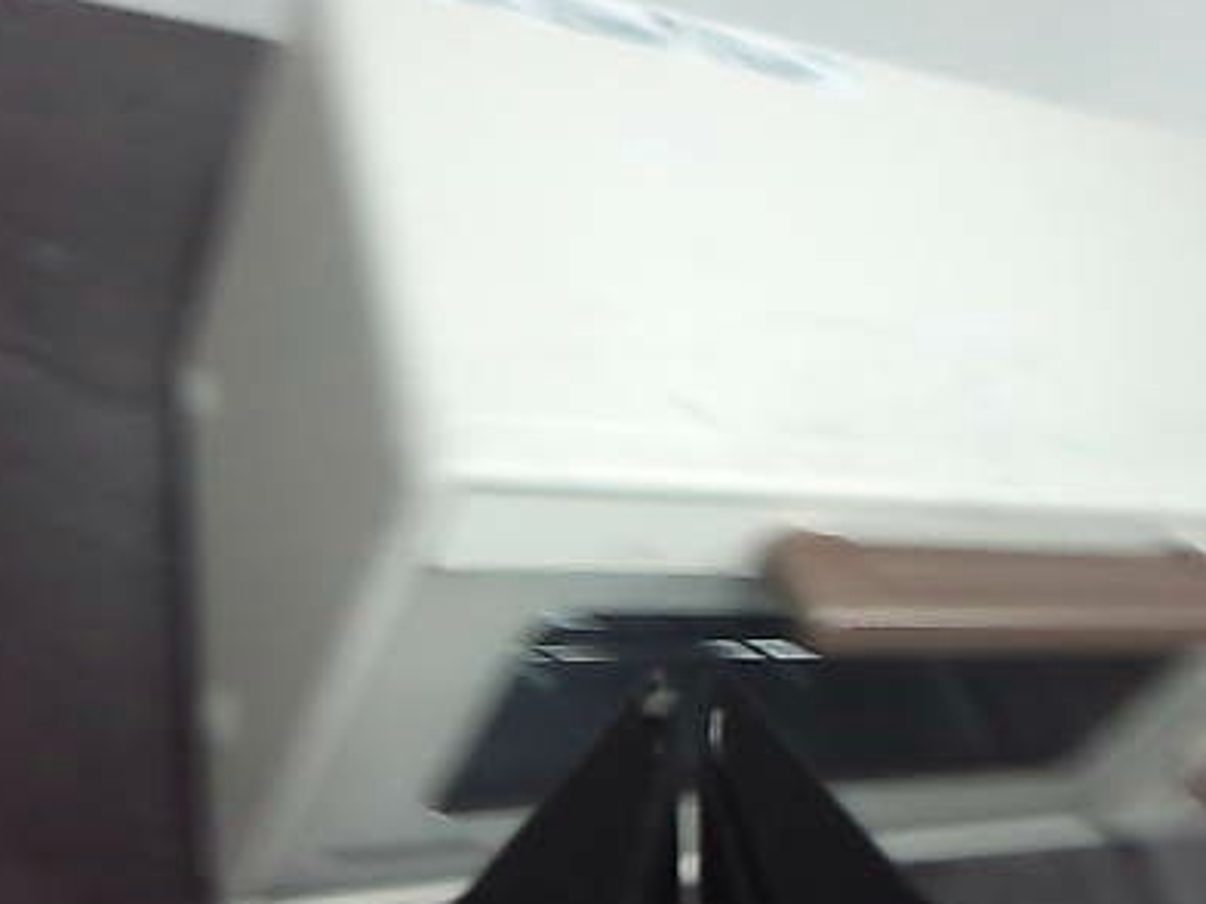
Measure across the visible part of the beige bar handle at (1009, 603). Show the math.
True span ≈ 2.4 cm
Endpoints: (1009, 551), (1009, 650)
Span in the image = 650 - 551 = 99 px
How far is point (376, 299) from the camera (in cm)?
29.0
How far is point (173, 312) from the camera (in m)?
0.552
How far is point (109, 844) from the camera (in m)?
0.390
